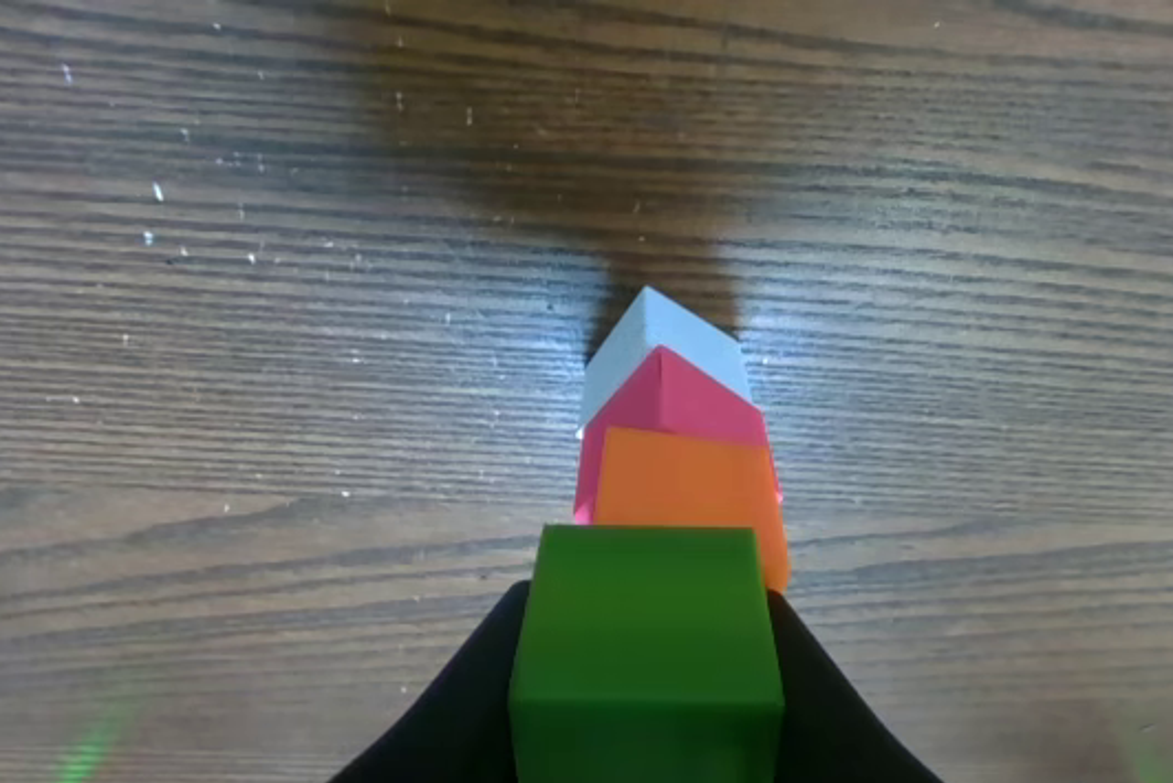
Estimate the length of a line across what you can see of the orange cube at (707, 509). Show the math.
Physical size ~ 2.6 cm
Edges: (599, 495), (780, 519)
Apparent size = sqrt((780 - 599)**2 + (519 - 495)**2) = 183 px
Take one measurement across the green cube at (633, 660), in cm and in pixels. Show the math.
Physical size ~ 2.6 cm
Edges: (517, 660), (775, 660)
Apparent size = 775 - 517 = 258 px
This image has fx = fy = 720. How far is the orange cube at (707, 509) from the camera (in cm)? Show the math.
Distance from the camera = focal length * physical size / apparent size = 720 * 2.6 / 183 = 10.2 cm
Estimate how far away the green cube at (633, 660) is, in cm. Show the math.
Distance from the camera = focal length * physical size / apparent size = 720 * 2.6 / 258 = 7.3 cm
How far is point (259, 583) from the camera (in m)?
0.21
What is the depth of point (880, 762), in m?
0.06
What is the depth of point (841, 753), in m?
0.06
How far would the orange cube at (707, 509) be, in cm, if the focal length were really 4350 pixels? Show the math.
Distance from the camera = focal length * physical size / apparent size = 4350 * 2.6 / 183 = 61.8 cm
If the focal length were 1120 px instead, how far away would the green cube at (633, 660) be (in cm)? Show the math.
Distance from the camera = focal length * physical size / apparent size = 1120 * 2.6 / 258 = 11.3 cm
